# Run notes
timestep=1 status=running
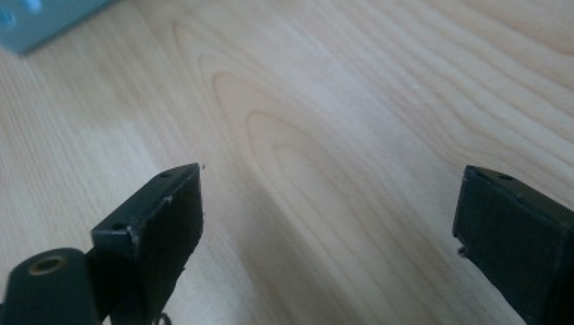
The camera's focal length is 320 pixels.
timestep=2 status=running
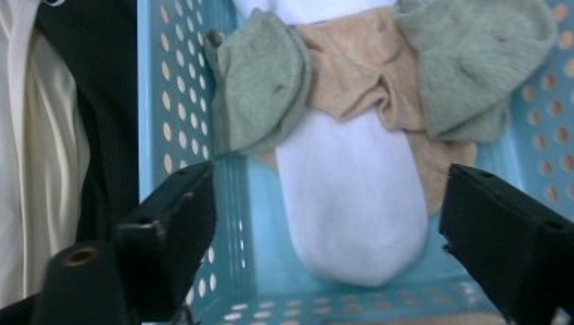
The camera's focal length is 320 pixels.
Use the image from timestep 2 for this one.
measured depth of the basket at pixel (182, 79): 175 mm.
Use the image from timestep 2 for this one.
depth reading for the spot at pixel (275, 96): 182 mm.
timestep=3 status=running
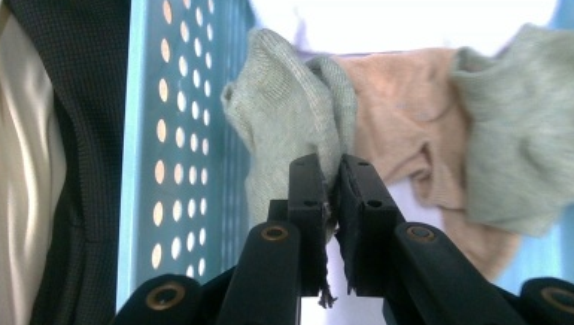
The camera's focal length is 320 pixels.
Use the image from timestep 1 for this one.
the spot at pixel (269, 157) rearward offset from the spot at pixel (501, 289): 61 mm.
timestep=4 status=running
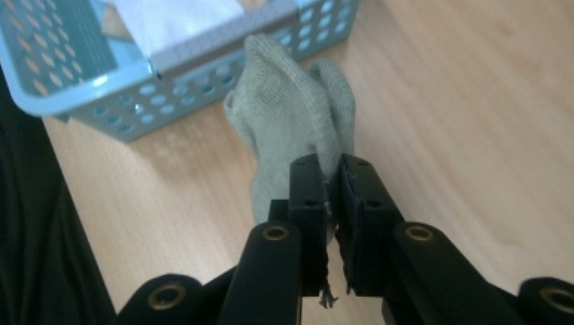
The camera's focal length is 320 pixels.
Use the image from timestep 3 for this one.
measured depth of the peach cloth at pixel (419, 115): 165 mm.
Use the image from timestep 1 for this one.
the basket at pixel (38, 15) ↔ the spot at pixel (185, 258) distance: 169 mm.
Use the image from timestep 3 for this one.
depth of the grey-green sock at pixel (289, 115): 126 mm.
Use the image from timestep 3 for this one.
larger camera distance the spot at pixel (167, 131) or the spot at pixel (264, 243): The spot at pixel (167, 131).
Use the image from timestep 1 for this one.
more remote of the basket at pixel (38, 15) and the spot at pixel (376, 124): The basket at pixel (38, 15).
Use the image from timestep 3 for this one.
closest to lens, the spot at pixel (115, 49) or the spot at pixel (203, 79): The spot at pixel (203, 79).
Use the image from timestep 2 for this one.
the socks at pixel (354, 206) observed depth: 181 mm.
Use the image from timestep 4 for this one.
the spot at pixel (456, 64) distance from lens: 247 mm.
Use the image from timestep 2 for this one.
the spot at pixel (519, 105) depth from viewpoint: 194 mm.
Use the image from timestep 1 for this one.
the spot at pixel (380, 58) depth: 146 mm.
